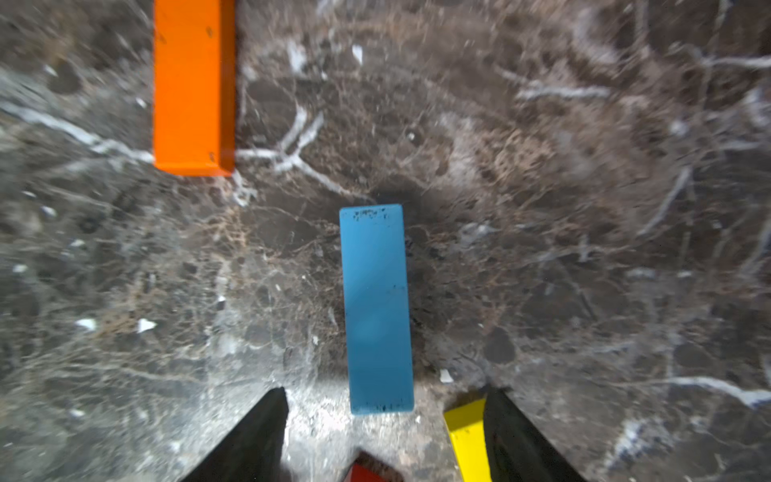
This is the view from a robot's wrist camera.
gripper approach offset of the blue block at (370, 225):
0.05 meters
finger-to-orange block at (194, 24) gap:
0.17 meters
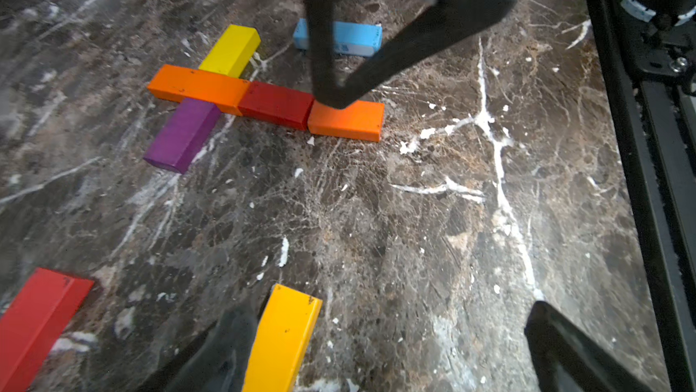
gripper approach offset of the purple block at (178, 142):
0.14 meters
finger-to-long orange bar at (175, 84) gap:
0.27 meters
